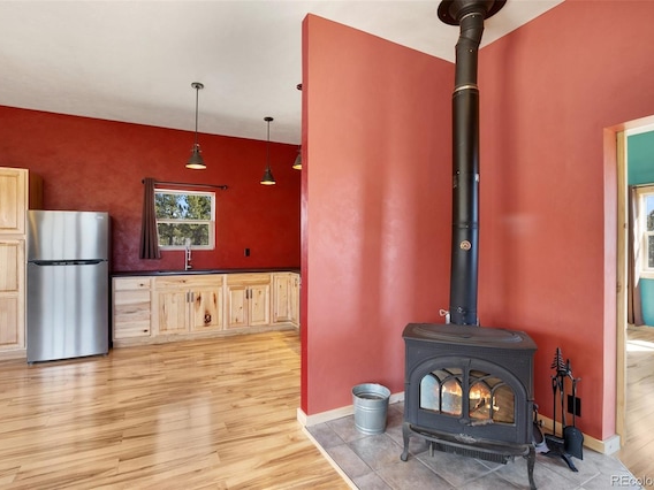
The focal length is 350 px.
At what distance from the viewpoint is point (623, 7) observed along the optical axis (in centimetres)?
206

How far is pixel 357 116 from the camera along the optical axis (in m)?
2.62

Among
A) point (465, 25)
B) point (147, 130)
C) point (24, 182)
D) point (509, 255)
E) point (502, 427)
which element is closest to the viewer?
point (502, 427)

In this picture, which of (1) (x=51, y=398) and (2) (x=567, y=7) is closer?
(2) (x=567, y=7)

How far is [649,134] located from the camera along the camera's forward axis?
4.94m

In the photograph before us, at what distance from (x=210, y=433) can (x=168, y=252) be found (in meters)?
3.26

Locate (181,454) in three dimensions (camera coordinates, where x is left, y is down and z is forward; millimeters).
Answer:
(893, 1286, 2101)

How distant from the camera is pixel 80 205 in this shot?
4441 mm

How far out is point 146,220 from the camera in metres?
4.71

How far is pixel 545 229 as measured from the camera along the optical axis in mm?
2476

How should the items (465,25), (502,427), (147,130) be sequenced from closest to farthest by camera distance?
1. (502,427)
2. (465,25)
3. (147,130)

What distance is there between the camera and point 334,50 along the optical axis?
2.52m

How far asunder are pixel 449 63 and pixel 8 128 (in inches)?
196

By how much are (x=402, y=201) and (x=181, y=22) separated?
2.16 m

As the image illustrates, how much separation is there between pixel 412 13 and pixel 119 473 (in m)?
3.43

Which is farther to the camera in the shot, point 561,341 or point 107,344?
point 107,344

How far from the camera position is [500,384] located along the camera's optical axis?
75.2 inches

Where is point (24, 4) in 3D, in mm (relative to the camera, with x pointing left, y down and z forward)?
(2101, -1676, 2350)

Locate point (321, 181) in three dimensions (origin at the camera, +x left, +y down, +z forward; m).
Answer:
(0.04, -0.46, 2.48)

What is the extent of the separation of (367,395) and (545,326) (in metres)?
1.33

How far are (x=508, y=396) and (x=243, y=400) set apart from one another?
1.96 metres

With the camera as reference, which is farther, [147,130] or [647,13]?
[147,130]

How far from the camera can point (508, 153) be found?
272 cm
